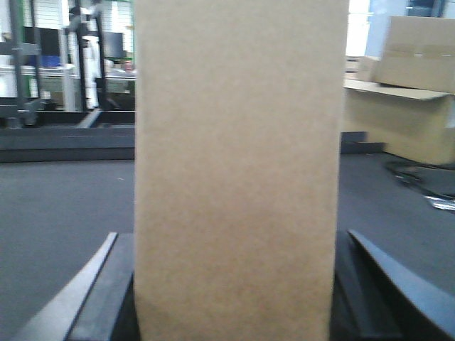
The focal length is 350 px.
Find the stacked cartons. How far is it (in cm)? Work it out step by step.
Location: (419, 57)
Edges: (399, 17), (399, 155)
Span in pixels = 155 - 17 = 138 px
Physical span ≈ 47.5 cm
Depth = focal length × physical span / span in pixels = 350 × 47.5 / 138 = 120.5 cm
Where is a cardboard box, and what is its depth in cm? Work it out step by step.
Location: (242, 157)
Edges: (135, 170), (338, 170)
Span in pixels = 338 - 135 = 203 px
Physical span ≈ 4.9 cm
Depth = focal length × physical span / span in pixels = 350 × 4.9 / 203 = 8.4 cm
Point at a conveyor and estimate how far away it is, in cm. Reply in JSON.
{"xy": [65, 199], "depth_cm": 79.9}
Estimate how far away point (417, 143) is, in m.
1.083
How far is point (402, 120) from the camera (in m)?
1.167
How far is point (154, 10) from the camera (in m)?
0.081
